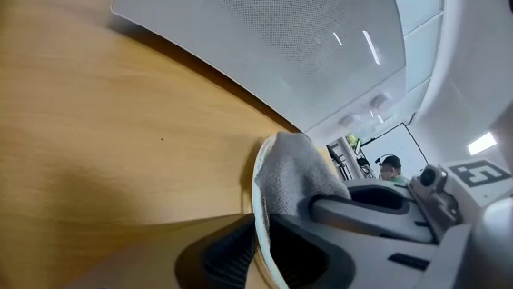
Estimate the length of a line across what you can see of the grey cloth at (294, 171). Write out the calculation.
True size ~ 7.6 cm
Endpoints: (278, 135), (308, 202)
Apparent size = sqrt((308 - 278)**2 + (202 - 135)**2) = 73 px
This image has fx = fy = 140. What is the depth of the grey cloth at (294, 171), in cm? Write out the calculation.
Distance from the camera = focal length * true size / apparent size = 140 * 7.6 / 73 = 14.6 cm
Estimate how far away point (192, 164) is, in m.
0.102
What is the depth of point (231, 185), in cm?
11.9
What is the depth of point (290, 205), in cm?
11.5
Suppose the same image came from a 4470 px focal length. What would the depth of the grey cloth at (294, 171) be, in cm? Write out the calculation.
Distance from the camera = focal length * true size / apparent size = 4470 * 7.6 / 73 = 465.4 cm
